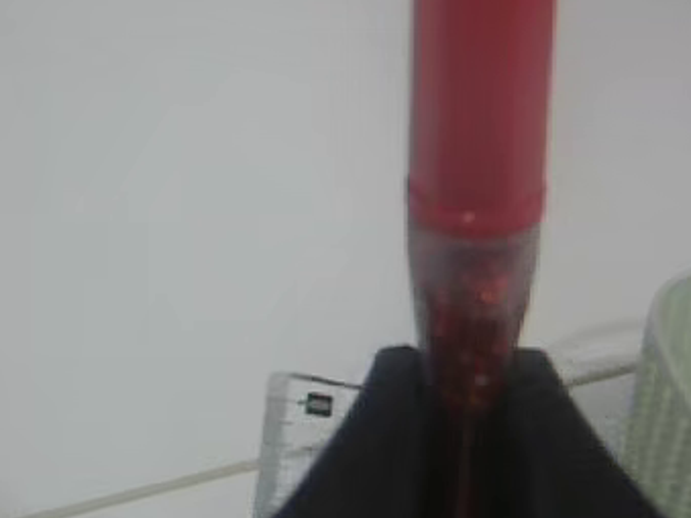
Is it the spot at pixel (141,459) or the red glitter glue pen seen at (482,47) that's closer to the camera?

The red glitter glue pen seen at (482,47)

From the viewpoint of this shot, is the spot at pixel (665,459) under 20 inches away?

Yes

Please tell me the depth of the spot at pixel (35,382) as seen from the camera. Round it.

40 centimetres

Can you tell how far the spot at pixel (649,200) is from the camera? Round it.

53 centimetres

